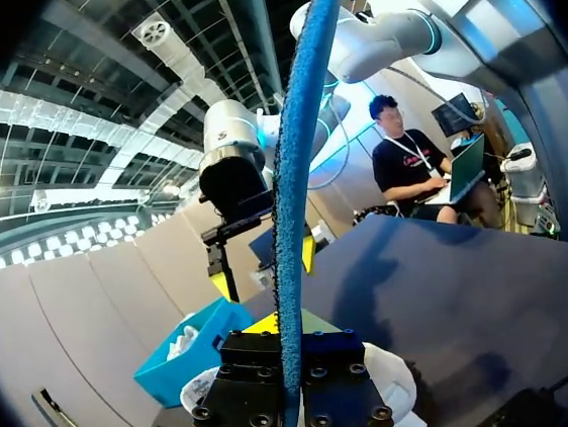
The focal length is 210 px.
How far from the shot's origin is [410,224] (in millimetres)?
572

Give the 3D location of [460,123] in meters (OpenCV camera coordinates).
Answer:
(1.842, -1.002, 1.542)

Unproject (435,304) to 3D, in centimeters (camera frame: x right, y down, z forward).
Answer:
(23.4, 13.7, 24.9)

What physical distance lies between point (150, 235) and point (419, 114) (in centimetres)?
349.1

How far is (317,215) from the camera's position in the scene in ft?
7.381

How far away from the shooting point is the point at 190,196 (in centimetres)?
739.4

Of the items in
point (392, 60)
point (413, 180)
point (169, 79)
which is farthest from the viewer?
point (169, 79)

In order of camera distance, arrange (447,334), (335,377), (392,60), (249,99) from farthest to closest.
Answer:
1. (249,99)
2. (392,60)
3. (447,334)
4. (335,377)

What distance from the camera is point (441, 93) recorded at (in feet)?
5.918

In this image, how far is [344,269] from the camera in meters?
0.625

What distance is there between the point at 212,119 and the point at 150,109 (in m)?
5.197

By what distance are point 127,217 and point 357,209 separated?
6.716 metres

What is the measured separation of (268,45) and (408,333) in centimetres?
583.6

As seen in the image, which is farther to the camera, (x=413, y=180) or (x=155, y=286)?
(x=155, y=286)

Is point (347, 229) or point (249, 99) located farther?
point (249, 99)

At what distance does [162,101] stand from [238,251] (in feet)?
13.070

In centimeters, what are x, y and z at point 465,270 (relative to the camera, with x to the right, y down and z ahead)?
(30.2, 8.9, 25.1)

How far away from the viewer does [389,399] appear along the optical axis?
0.345ft

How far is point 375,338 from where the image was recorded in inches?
11.00

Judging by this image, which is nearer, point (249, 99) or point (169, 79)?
point (169, 79)

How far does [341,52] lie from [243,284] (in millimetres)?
2687

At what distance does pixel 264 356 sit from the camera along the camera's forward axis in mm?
67

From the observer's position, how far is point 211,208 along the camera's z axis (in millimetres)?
2571
